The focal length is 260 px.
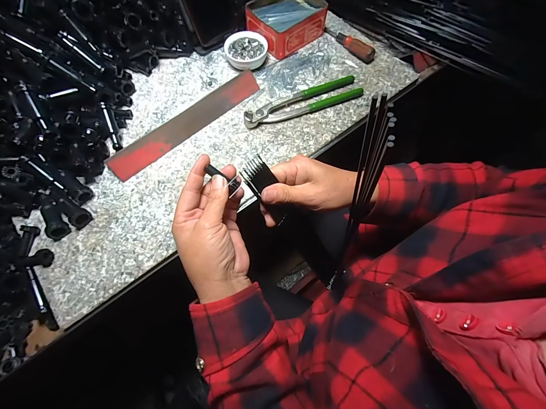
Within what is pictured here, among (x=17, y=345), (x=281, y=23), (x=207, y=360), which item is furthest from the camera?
(x=281, y=23)

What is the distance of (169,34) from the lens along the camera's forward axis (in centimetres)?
45.0

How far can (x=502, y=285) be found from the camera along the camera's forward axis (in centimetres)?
17.2

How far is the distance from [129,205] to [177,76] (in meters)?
0.247

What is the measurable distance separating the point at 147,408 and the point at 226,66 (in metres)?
1.158

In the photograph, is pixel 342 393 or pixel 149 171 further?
pixel 149 171

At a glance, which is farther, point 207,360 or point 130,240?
point 130,240

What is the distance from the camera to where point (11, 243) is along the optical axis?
0.323 metres

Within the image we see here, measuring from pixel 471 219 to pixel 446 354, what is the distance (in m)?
0.141

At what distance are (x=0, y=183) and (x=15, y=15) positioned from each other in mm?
230

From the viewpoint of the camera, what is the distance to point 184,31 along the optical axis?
0.441m

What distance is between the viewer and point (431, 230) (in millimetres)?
266

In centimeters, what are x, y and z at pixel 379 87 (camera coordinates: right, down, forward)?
(18.2, -20.0, 43.9)

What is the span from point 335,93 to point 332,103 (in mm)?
30

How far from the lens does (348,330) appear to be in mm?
236

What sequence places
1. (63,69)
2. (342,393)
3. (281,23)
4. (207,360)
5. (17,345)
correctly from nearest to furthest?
1. (342,393)
2. (207,360)
3. (17,345)
4. (63,69)
5. (281,23)

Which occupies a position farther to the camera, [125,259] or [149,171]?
[149,171]

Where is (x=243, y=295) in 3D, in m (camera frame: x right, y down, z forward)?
(-0.027, 0.086, 0.242)

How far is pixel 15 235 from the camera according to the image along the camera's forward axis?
33.3cm

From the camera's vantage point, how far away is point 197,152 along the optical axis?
0.387 meters

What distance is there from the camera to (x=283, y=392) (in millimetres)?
232

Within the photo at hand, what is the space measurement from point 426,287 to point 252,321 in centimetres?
15.5

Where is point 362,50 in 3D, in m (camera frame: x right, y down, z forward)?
(0.155, -0.268, 0.448)
